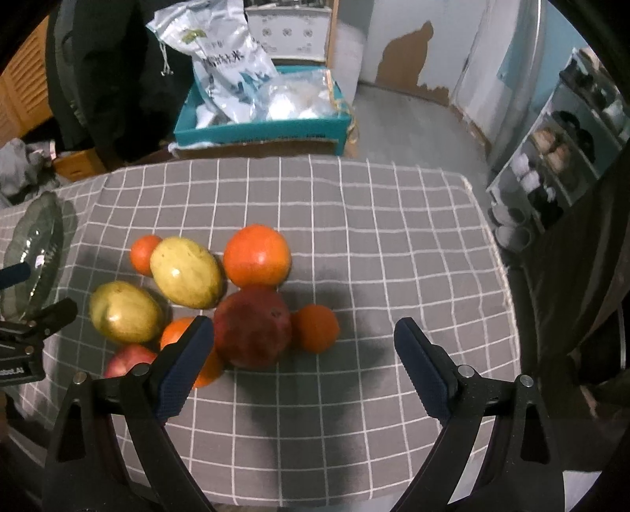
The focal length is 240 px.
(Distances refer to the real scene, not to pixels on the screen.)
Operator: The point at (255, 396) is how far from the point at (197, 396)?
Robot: ~0.058 meters
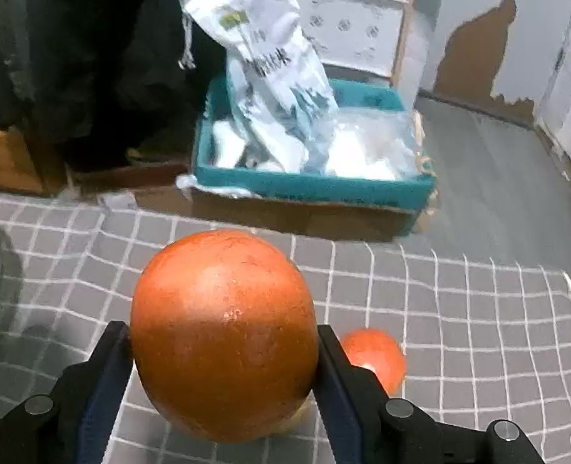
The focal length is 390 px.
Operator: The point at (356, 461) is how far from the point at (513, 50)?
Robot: ~1.816 meters
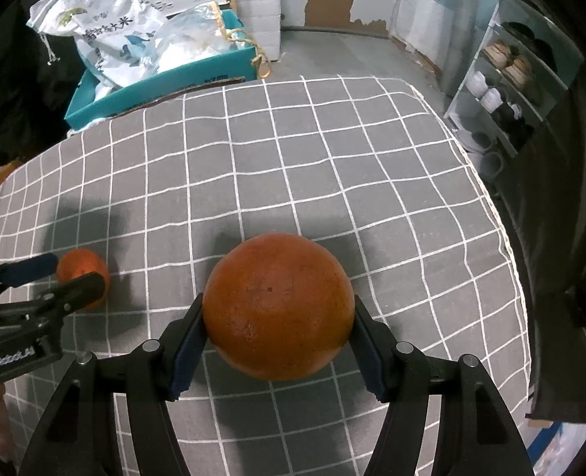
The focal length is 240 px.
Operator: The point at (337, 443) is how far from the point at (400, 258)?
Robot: ~0.135 meters
